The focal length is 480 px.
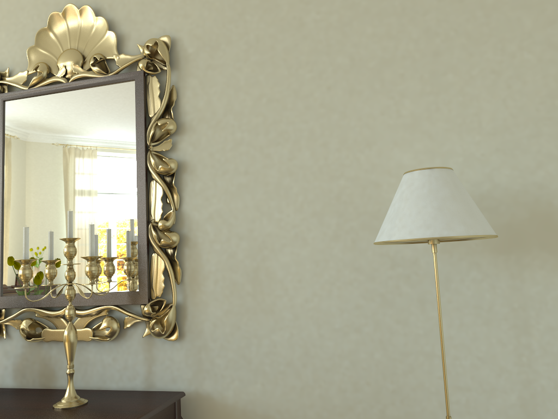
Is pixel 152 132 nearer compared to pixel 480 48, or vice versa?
pixel 480 48

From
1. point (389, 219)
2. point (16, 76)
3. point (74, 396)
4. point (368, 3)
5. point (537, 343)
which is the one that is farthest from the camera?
point (16, 76)

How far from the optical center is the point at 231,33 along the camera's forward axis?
2.16 meters

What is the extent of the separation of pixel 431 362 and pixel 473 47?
4.01ft

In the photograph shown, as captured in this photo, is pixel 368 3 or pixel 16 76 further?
pixel 16 76

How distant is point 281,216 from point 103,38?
122 cm

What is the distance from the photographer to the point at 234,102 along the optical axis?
2.12 metres

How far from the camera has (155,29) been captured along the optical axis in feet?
7.41

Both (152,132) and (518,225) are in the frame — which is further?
(152,132)

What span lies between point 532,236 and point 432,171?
0.57m

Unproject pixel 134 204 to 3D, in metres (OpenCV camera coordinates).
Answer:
(-0.64, -0.02, 2.14)

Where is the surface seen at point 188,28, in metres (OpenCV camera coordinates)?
(-0.41, -0.83, 2.22)

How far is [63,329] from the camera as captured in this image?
2.19 metres

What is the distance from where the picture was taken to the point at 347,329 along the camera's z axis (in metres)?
1.91

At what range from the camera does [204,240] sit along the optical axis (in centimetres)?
210

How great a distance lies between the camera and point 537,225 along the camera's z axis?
177 cm

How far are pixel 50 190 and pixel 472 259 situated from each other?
6.14ft

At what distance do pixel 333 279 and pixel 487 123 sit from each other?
844mm

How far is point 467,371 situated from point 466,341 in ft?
0.36

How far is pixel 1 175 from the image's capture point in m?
2.34

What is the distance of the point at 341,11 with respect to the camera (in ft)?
6.68

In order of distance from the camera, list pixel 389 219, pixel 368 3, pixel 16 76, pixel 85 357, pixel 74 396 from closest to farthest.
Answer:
1. pixel 389 219
2. pixel 74 396
3. pixel 368 3
4. pixel 85 357
5. pixel 16 76

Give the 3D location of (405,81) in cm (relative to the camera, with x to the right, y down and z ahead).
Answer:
(51, -51, 194)
